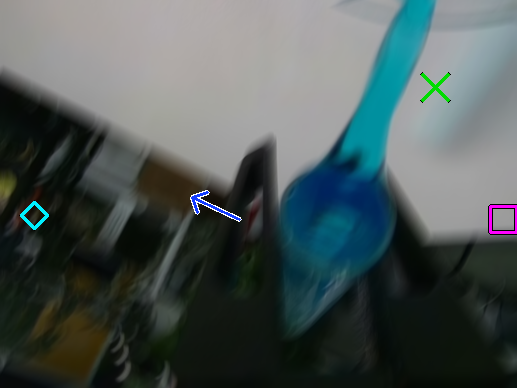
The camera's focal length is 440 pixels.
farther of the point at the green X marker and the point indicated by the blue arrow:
the point indicated by the blue arrow
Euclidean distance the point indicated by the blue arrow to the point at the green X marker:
2.32 meters
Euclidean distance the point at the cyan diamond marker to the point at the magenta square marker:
2.19 meters
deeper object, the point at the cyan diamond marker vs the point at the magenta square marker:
the point at the cyan diamond marker
